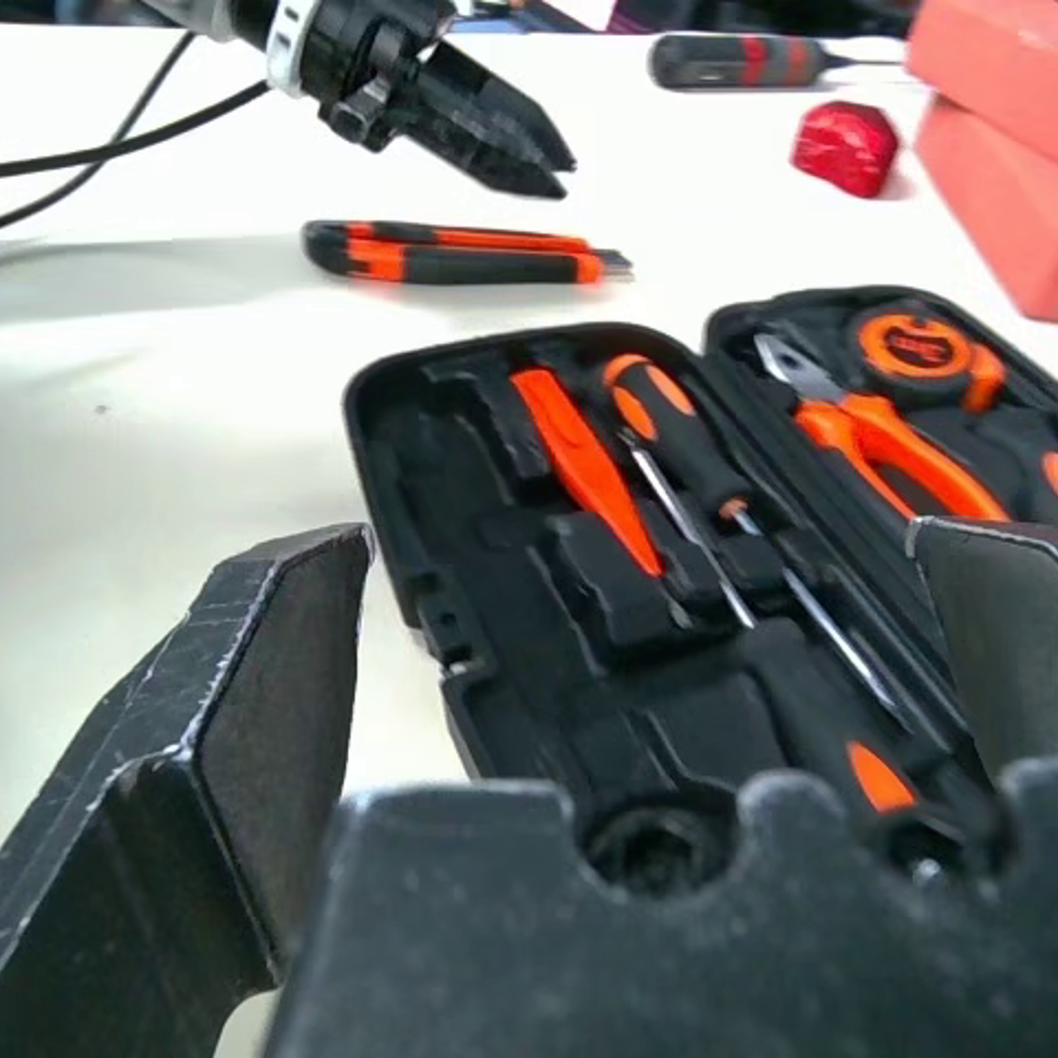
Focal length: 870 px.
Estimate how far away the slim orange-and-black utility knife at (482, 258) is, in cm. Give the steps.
Real span ≈ 15.7 cm
Edge pixels: (306, 246), (629, 269)
Apparent span = √((629 - 306)² + (269 - 246)²) = 324 px
Depth = focal length · real span / apparent span = 870 · 15.7 / 324 = 42.2 cm
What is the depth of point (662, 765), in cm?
22.7
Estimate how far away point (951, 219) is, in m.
0.562
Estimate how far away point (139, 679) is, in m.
0.062
